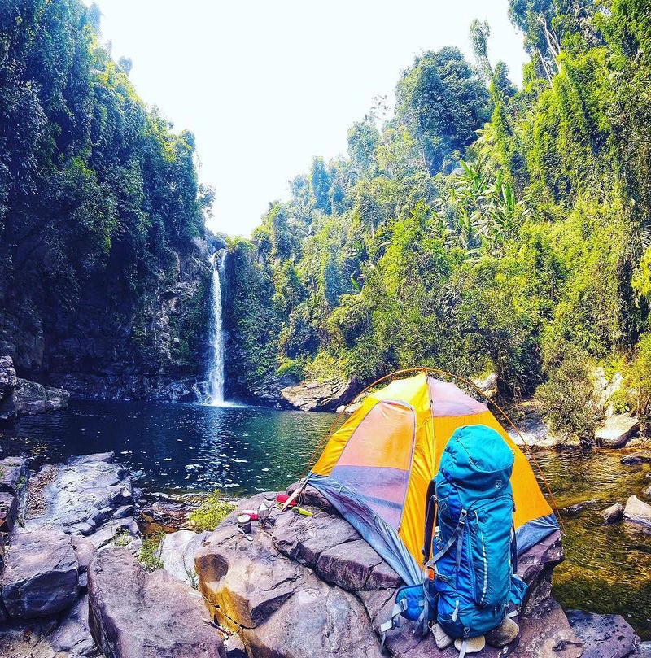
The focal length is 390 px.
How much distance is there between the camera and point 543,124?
1070 inches

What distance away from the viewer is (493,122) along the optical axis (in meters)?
35.4

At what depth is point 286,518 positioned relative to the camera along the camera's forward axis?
518 cm

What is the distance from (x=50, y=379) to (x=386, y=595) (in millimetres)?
29611

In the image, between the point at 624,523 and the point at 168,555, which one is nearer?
the point at 168,555

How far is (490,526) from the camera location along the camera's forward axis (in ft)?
9.43

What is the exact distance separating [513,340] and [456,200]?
18.9 m

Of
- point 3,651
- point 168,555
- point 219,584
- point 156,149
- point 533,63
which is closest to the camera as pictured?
point 3,651

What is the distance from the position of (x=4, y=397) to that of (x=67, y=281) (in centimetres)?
964

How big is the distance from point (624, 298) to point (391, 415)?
53.0 ft

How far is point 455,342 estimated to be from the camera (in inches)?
834

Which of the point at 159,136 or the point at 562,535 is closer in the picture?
the point at 562,535

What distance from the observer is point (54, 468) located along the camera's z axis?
416 inches

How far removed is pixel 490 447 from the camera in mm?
2959

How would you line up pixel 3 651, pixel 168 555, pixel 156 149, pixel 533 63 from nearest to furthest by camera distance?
pixel 3 651
pixel 168 555
pixel 156 149
pixel 533 63

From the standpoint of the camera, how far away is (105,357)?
2870 centimetres

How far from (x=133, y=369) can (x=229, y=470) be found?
22.1 metres

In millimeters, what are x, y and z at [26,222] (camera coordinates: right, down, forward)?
(-14710, -5244, 19406)

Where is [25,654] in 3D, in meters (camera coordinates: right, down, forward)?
(-2.62, 2.84, 3.45)

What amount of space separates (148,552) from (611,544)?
282 inches

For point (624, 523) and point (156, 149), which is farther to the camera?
point (156, 149)

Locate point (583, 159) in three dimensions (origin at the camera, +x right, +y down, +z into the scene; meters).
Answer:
(15.16, -9.93, 23.16)

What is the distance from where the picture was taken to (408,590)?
11.2 ft
